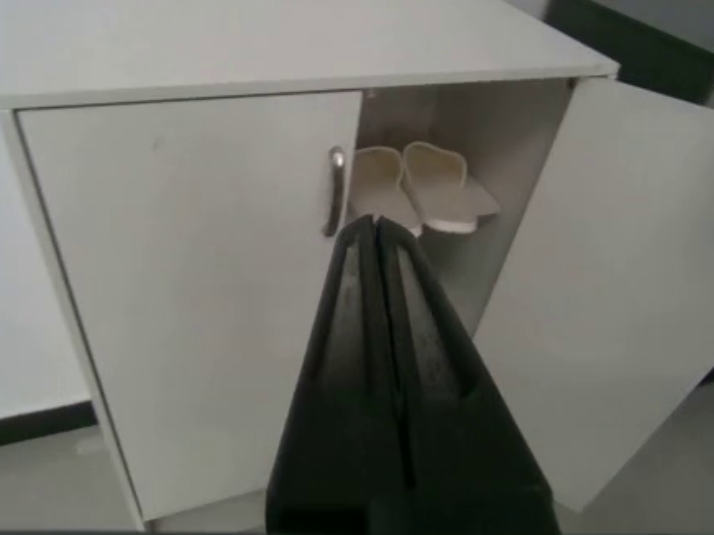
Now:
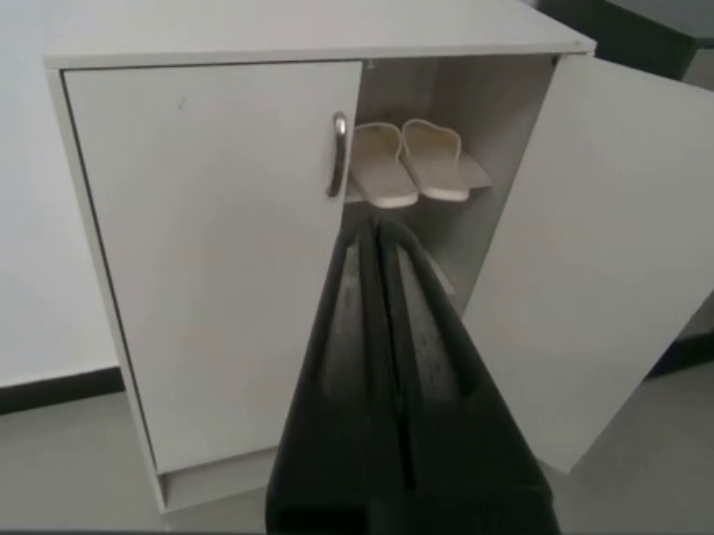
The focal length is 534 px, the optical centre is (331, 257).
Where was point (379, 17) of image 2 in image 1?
[381, 37]
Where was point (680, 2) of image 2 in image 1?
[700, 15]
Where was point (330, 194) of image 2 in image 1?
[327, 233]
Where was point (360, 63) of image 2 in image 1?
[360, 92]
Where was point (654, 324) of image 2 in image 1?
[677, 364]
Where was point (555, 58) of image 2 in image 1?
[573, 81]
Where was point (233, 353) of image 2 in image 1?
[223, 398]
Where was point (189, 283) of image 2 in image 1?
[172, 330]
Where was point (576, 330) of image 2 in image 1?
[592, 368]
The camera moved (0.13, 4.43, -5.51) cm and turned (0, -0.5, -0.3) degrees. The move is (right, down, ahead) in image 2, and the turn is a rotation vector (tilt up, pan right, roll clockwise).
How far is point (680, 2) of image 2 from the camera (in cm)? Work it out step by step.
Match in image 1: (700, 15)
Lens distortion: small
Without the rotation = (700, 15) rotated by (0, 0.5, 0.3) degrees = (708, 15)
Parallax in x = 708 - 680 = 28 px
Pixels from centre = 708 - 331 = 377 px
Depth = (focal length * move right - pixels from centre * move ahead) / parallax = (534 * 0.13 - 377 * (-5.51)) / 28 = (69.42 - (-2077.27)) / 28 = 2146.69 / 28 = 76.7 cm
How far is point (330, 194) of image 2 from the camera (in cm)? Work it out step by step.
Match in image 1: (327, 233)
Lens distortion: small
Without the rotation = (327, 233) rotated by (0, 0.5, 0.3) degrees = (332, 233)
Parallax in y = 233 - 194 = 39 px
Pixels from centre = 233 - 257 = -24 px
Depth = (focal length * move down - pixels from centre * move ahead) / parallax = (534 * 4.43 - (-24) * (-5.51)) / 39 = (2365.62 - 132.24) / 39 = 2233.38 / 39 = 57.3 cm
